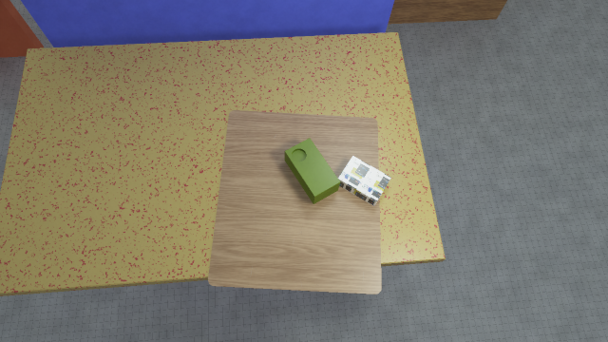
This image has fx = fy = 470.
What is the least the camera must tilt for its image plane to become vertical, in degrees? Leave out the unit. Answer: 66
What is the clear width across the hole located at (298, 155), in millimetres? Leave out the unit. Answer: 32
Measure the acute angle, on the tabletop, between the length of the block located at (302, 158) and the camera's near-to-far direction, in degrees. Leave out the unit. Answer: 36
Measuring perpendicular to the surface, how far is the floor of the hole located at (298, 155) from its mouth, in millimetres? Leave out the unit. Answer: 8
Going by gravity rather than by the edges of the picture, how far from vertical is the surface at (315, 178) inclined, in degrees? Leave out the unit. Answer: 90
